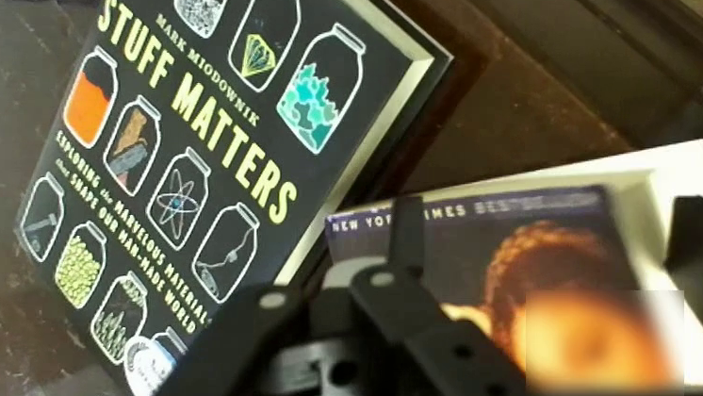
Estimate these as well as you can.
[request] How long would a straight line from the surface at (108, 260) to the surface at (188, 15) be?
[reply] 12.6 cm
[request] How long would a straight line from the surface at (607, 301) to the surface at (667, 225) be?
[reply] 2.4 cm
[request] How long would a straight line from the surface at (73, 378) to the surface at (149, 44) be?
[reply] 22.2 cm
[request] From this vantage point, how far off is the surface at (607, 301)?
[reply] 16.9 cm
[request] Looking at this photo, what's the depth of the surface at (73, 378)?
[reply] 42.3 cm
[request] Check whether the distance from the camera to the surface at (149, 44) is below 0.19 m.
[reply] No
